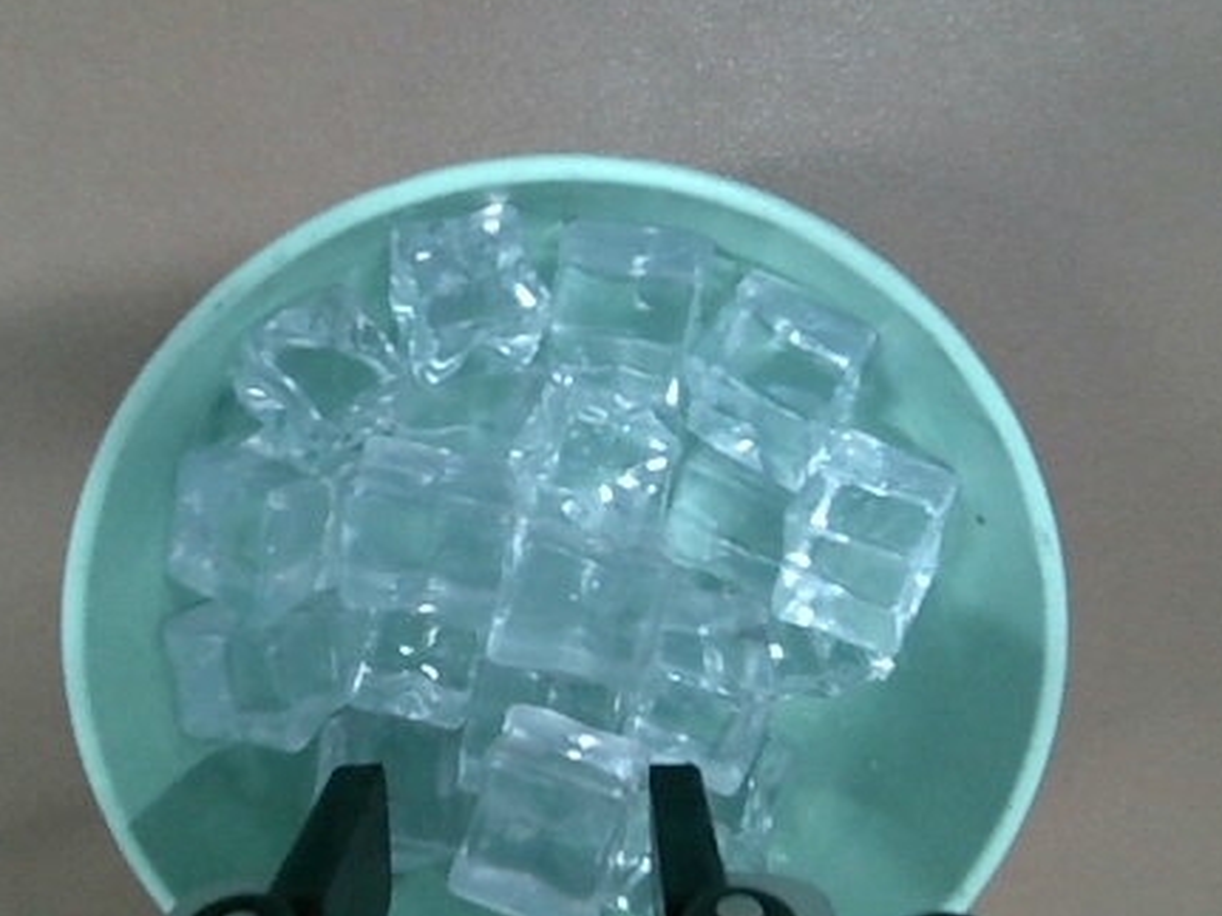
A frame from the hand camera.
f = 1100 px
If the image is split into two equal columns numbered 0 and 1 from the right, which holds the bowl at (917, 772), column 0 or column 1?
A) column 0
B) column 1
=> A)
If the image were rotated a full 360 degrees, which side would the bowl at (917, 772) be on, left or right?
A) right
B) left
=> A)
